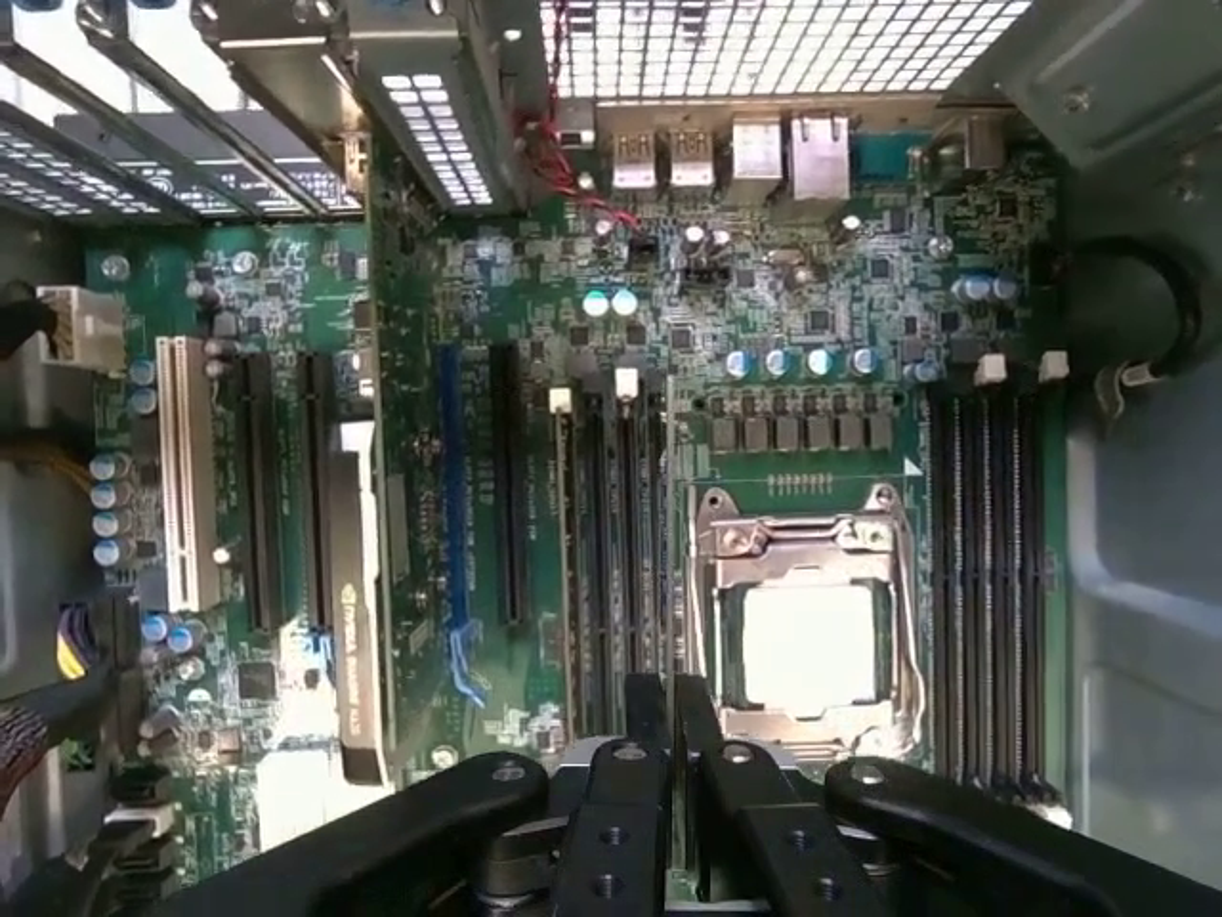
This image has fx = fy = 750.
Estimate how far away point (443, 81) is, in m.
0.15
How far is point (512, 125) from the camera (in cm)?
20.2
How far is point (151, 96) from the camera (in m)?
0.16
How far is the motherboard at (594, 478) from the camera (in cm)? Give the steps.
True size ≈ 31.6 cm
Opposite edges: (97, 535), (1061, 425)
Apparent size = √((1061 − 97)² + (535 − 425)²) = 970 px
Distance from the camera = focal length × true size ÷ apparent size = 750 × 31.6 ÷ 970 = 24.4 cm
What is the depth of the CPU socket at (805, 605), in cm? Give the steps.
True size ≈ 8.3 cm
Opposite edges: (804, 516), (809, 764)
Apparent size = √((809 − 804)² + (764 − 516)²) = 248 px
Distance from the camera = focal length × true size ÷ apparent size = 750 × 8.3 ÷ 248 = 25.1 cm
